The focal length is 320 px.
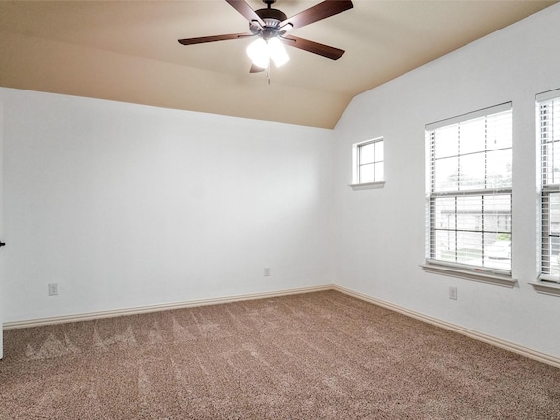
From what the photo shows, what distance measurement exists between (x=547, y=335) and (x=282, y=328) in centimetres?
219

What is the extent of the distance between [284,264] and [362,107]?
2415 mm

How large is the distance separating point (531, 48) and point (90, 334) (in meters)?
4.58

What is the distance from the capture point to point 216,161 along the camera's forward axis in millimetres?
4146

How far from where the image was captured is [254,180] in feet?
14.4

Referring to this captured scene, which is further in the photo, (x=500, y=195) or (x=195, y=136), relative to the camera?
(x=195, y=136)

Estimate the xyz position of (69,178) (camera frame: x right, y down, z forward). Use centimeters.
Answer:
(-227, -34, 344)

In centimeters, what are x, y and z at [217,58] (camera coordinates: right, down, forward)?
(-64, -153, 323)

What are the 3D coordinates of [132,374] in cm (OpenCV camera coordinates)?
(-107, 119, 231)

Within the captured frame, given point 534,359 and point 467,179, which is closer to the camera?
point 534,359

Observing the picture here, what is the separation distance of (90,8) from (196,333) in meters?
2.86

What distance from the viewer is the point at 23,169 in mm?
3261

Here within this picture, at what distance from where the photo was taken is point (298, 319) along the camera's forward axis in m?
3.51

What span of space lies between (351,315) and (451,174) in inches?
72.8

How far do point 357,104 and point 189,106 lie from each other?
224cm

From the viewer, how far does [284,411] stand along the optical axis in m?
1.88

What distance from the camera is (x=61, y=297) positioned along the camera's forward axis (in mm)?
3394

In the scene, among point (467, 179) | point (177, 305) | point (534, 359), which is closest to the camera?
point (534, 359)

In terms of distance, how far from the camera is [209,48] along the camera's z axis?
303 centimetres

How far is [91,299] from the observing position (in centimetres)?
351

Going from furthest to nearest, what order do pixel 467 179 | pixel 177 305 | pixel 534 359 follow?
pixel 177 305 → pixel 467 179 → pixel 534 359

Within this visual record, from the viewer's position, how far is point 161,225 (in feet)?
12.6

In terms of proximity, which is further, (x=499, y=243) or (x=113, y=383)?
(x=499, y=243)
